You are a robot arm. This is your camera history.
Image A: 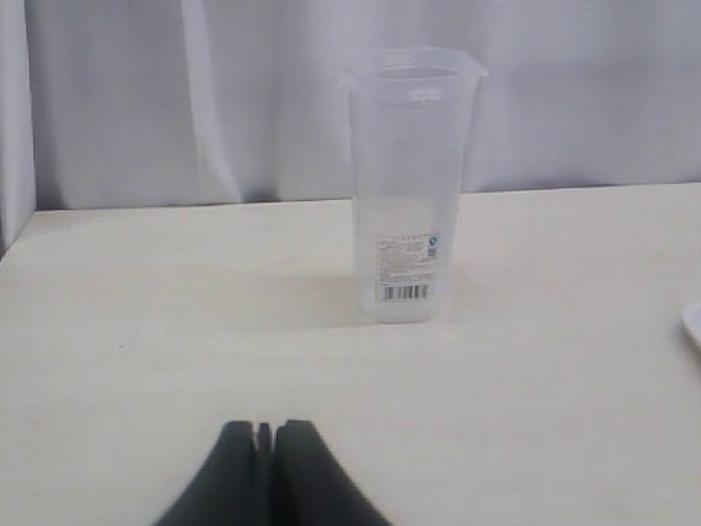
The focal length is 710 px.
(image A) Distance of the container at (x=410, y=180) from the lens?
440 mm
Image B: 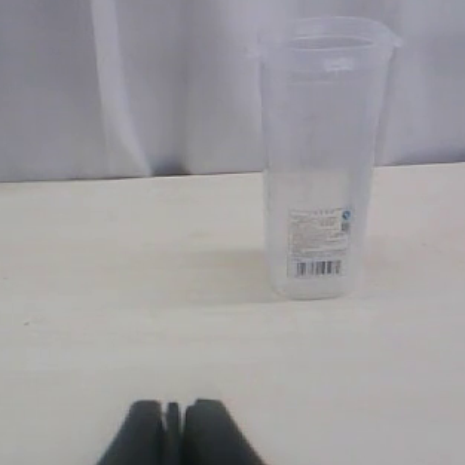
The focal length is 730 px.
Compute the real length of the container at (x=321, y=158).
183 mm
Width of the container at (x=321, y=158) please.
68 mm
